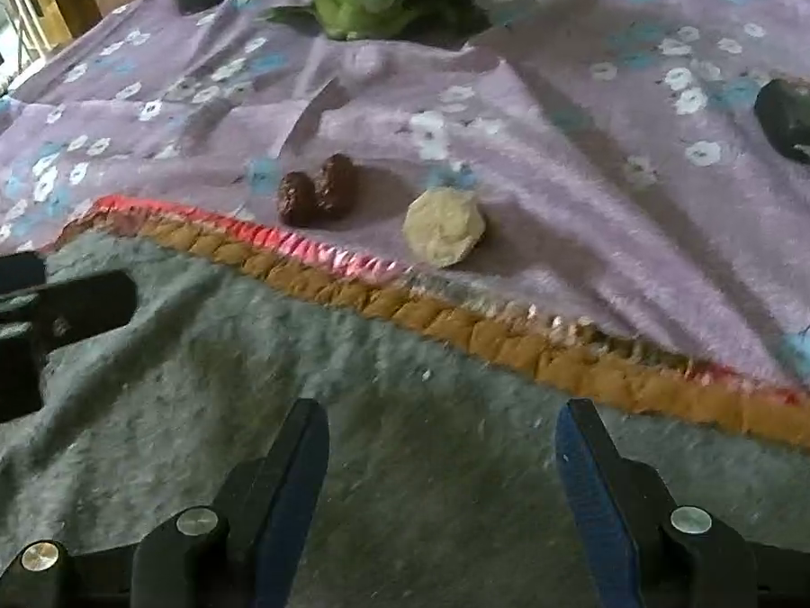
If you crop this photo from the top edge downward, is the black key fob the last of the two to be cut away, compared with the pale lumpy fruit at (445, 226)?
Answer:
no
If you cut out the pale lumpy fruit at (445, 226) and the black key fob and pasted them in a row keeping their left-to-right order, which would be leftmost, the black key fob or the pale lumpy fruit at (445, 226)?
Answer:
the pale lumpy fruit
Panning which way, left or right, would be sensible if you want the black key fob centred in the shot?
Answer:
right
If this photo were flipped upside down, would the black key fob appear below the pale lumpy fruit at (445, 226)?
Answer:
yes
